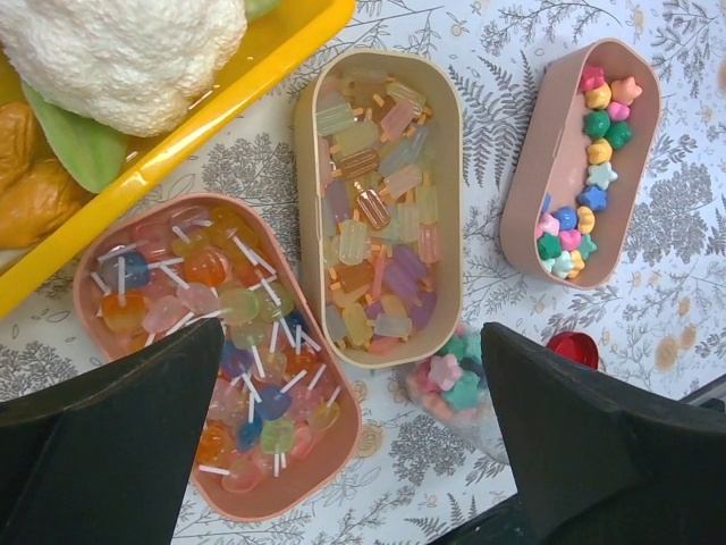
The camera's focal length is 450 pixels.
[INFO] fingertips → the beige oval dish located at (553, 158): 0.250 metres.
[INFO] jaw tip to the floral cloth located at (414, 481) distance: 0.259 metres.
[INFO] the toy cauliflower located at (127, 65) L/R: Left.
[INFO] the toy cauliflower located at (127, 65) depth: 0.180 metres.
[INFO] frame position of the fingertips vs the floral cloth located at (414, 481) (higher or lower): Higher.
